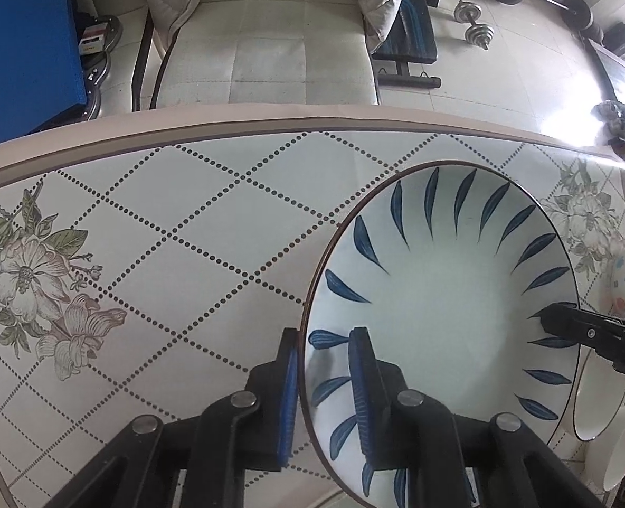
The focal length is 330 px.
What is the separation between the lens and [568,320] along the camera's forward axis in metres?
0.136

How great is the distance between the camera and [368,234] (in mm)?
145

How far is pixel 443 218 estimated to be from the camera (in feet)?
0.521

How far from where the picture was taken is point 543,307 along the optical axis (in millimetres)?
160

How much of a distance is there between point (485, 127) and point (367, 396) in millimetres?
270

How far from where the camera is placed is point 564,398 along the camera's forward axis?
5.28 inches

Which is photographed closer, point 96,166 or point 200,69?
point 96,166

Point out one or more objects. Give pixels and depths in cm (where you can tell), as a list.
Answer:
- cream quilted chair (267, 25): 53.3 cm
- blue mat (15, 35)
- counter (193, 231): 19.8 cm

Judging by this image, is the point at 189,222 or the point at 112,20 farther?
the point at 112,20

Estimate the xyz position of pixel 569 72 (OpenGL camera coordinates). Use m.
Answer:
(1.527, 1.090, -1.237)

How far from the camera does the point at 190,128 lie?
0.207 m

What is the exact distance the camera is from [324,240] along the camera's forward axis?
208 mm

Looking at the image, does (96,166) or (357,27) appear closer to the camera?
(96,166)

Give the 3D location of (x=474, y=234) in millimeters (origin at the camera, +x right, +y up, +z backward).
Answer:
(90, 11, -164)

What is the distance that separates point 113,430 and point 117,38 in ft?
2.347

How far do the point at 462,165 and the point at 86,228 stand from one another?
240 mm

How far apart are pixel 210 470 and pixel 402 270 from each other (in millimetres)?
127

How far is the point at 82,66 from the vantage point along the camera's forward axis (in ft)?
1.469
